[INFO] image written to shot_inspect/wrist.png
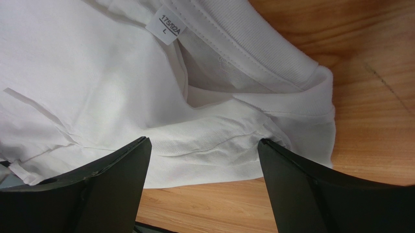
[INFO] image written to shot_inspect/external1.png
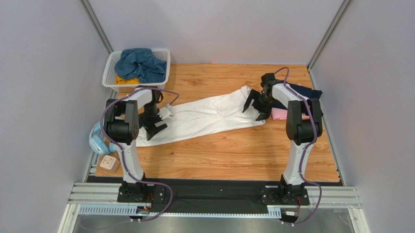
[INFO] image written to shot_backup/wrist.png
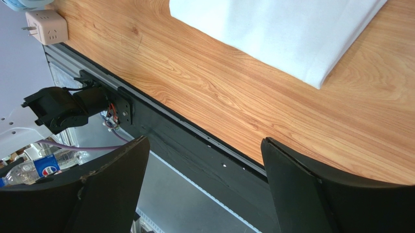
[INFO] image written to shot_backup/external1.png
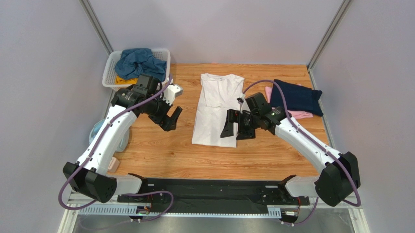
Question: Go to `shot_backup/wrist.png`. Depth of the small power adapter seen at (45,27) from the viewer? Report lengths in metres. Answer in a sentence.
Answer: Seen from the camera, the small power adapter seen at (45,27) lies at a depth of 0.454 m.

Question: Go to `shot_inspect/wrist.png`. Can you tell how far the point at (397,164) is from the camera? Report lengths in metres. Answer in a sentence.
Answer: The distance between the lens and the point at (397,164) is 0.126 m.

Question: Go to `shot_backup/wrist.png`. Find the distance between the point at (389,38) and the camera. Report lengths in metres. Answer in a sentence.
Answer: Seen from the camera, the point at (389,38) lies at a depth of 0.177 m.

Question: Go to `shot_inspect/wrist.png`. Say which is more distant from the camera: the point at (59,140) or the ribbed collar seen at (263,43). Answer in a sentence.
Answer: For the point at (59,140) versus the ribbed collar seen at (263,43), the deeper object is the point at (59,140).

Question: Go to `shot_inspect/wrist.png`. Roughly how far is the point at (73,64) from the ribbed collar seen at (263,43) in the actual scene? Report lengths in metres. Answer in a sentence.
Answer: The vector from the point at (73,64) to the ribbed collar seen at (263,43) has a length of 0.142 m.

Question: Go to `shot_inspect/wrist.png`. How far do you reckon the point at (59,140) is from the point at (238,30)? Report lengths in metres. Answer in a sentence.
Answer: The distance separating the point at (59,140) and the point at (238,30) is roughly 0.280 m.

